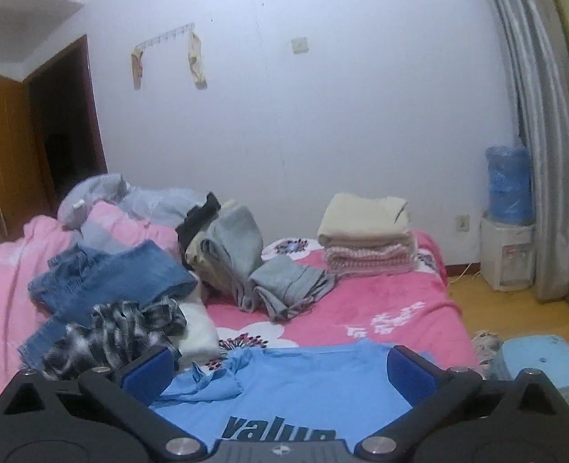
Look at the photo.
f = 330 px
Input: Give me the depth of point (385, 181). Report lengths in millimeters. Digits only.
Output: 1641
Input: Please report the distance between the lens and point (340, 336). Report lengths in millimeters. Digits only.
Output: 597
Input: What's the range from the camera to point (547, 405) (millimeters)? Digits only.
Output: 54
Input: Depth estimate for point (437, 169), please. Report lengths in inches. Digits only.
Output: 60.9
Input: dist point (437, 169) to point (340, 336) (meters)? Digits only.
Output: 1.270
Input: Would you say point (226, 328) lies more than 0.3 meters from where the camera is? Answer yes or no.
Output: Yes.
